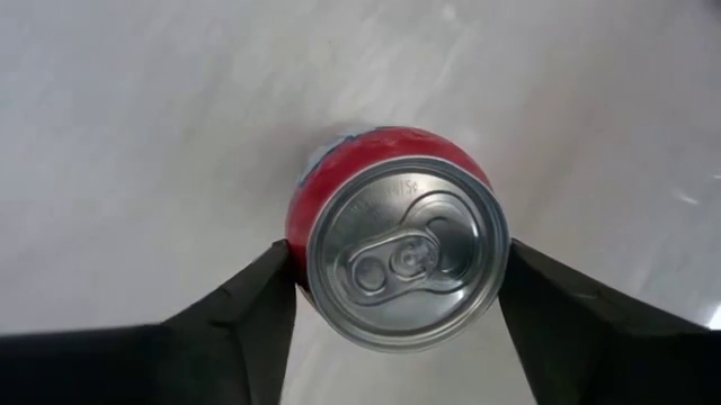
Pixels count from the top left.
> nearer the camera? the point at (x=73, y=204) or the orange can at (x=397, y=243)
The orange can at (x=397, y=243)
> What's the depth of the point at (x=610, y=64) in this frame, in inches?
9.6 in
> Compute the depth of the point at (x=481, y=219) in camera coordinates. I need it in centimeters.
10.1 cm
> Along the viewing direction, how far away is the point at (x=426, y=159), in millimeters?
96 mm
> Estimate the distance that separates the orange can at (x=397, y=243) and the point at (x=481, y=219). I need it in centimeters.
2.4 cm
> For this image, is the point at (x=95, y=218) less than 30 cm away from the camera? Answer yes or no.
Yes
